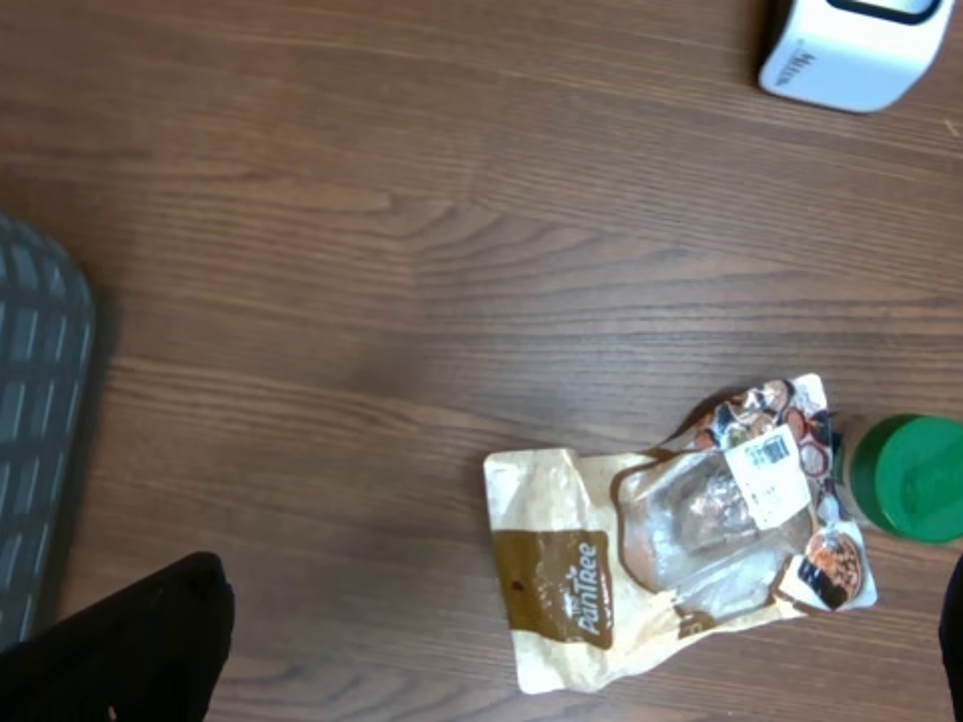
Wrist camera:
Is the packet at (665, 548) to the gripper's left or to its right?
right
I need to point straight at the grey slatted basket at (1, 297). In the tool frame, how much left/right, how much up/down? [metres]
0.230 m left and 0.021 m down
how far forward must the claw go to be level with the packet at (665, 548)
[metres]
0.223 m
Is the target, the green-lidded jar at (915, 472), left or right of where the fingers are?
right
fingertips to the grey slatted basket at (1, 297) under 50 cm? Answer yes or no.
yes
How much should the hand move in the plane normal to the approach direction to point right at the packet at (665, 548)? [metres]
0.065 m right and 0.192 m down
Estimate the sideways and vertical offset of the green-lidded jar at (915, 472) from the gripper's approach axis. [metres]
0.186 m right and 0.124 m down
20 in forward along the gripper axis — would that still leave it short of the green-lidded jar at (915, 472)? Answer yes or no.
no
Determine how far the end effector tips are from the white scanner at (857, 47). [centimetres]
39.3 cm
